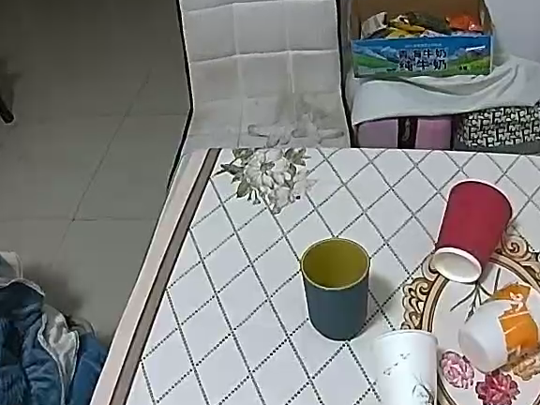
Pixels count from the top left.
### Could a parallel gripper set to 20 cm close around the red cup at (475, 217)?
Yes

### Estimate the physical length of the red cup at (475, 217) from the picture.
12.8 cm

### Not the pixel distance, the real one: how far is the orange label at (517, 326) from the white paper cup at (403, 352)?
12.8 cm

### which is deeper the orange label at (517, 326) or the red cup at (475, 217)
The red cup

### please estimate depth for the white paper cup at (403, 352)
57.6 cm

